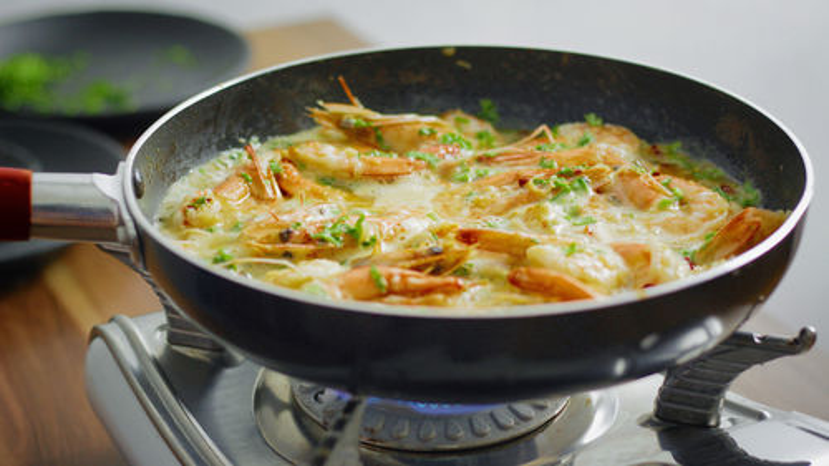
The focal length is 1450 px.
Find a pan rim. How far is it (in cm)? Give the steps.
Position in the image: (471, 314)
Edges: (128, 199), (799, 219)
Apparent size = √((799 - 128)² + (219 - 199)²) = 671 px
True size ≈ 23.4 cm
Distance = focal length · true size / apparent size = 1450 · 23.4 / 671 = 50.6 cm
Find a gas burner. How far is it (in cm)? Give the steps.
Position in the image: (430, 427)
Edges: (257, 420), (605, 430)
Apparent size = √((605 - 257)² + (430 - 420)²) = 348 px
True size ≈ 13.8 cm
Distance = focal length · true size / apparent size = 1450 · 13.8 / 348 = 57.5 cm
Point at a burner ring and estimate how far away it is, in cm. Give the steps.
Position in the image: (430, 418)
Edges: (297, 405), (556, 415)
Apparent size = √((556 - 297)² + (415 - 405)²) = 259 px
True size ≈ 10.2 cm
Distance = focal length · true size / apparent size = 1450 · 10.2 / 259 = 57.1 cm
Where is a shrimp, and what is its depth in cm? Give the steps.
Position in the image: (382, 126)
Edges: (310, 115), (451, 131)
Apparent size = √((451 - 310)² + (131 - 115)²) = 142 px
True size ≈ 6.8 cm
Distance = focal length · true size / apparent size = 1450 · 6.8 / 142 = 69.4 cm
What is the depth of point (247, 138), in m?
0.686
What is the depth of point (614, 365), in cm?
48.9
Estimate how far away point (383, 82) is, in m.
0.713
